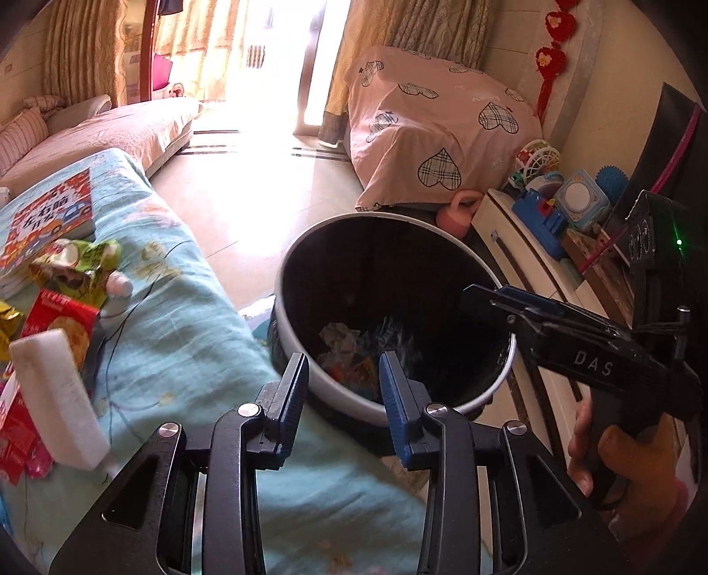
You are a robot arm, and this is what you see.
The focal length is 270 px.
the point at column 225, row 220 depth (m) ... 1.07
camera-to-point at column 242, row 179 distance (m) ... 1.32
real distance the point at column 245, row 154 to the point at column 260, row 64 (m) ... 1.87
distance camera to the point at column 245, row 154 (m) ... 1.55
